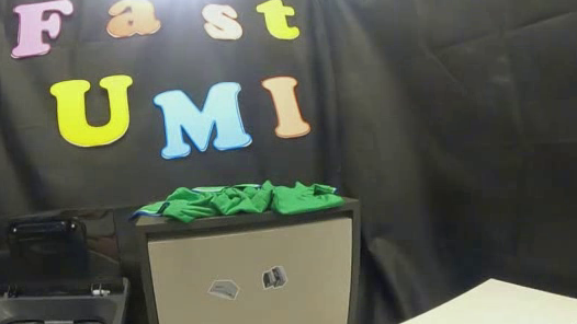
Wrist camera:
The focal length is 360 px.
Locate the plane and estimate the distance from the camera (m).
plane not visible
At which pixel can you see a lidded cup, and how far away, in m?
not in the image
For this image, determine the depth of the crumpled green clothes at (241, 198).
about 0.62 m
